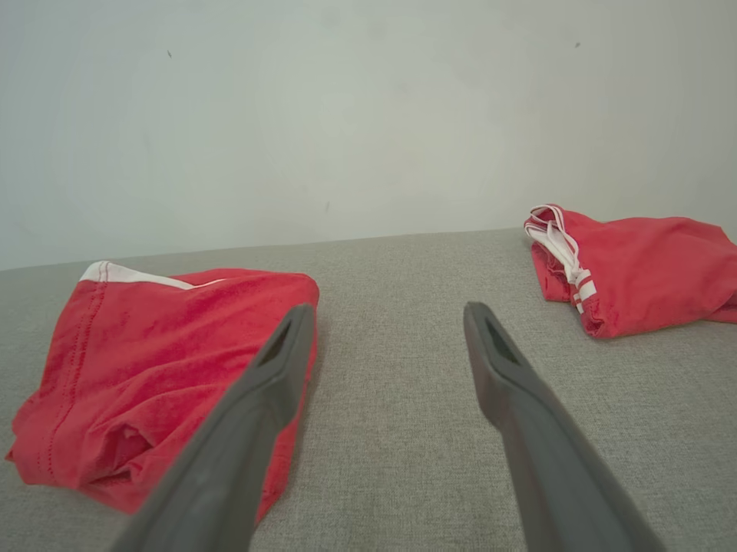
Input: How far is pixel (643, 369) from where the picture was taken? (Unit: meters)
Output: ~0.226 m.
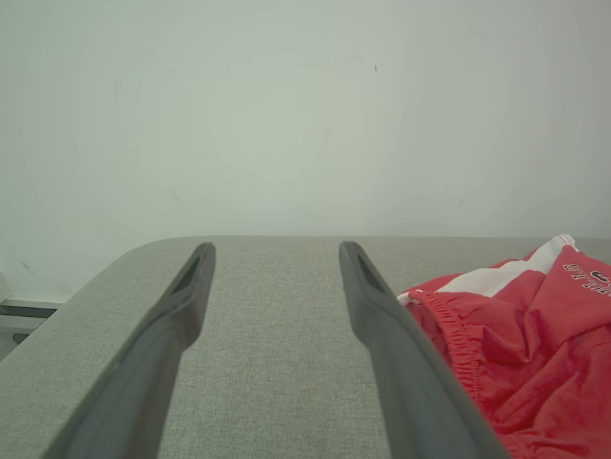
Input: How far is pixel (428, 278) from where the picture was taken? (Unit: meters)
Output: ~0.366 m.
